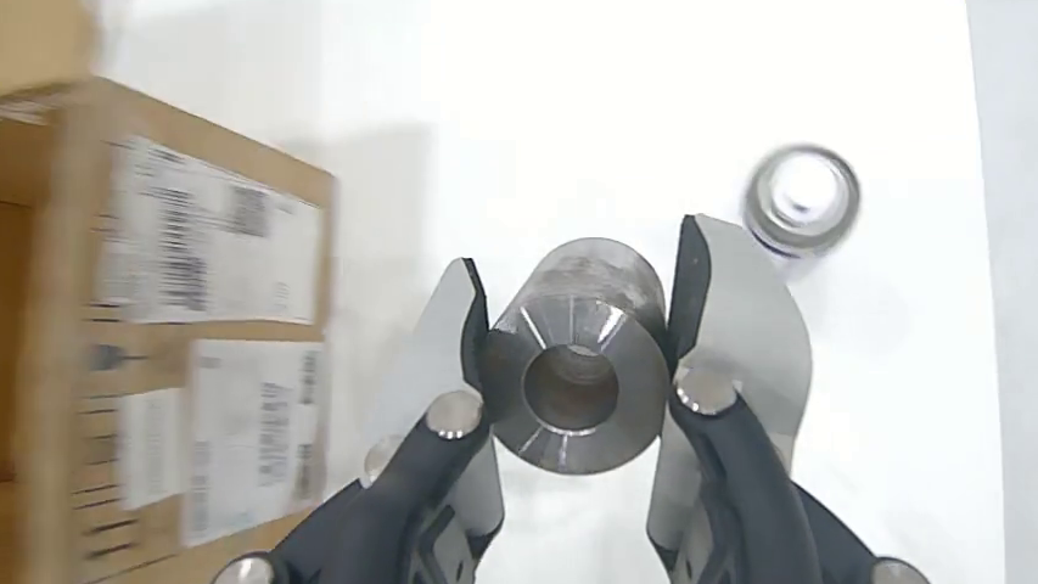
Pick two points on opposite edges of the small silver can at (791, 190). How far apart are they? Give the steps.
True size: about 4.1 cm
Edges: (763, 160), (840, 242)
Apparent size = sqrt((840 - 763)^2 + (242 - 160)^2) = 112 px
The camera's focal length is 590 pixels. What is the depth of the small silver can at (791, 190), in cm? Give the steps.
Distance from the camera = focal length * true size / apparent size = 590 * 4.1 / 112 = 21.6 cm
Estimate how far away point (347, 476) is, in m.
0.35
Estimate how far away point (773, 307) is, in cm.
9.8
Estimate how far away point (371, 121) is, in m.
0.39
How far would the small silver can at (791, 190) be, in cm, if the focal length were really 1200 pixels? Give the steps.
Distance from the camera = focal length * true size / apparent size = 1200 * 4.1 / 112 = 43.9 cm
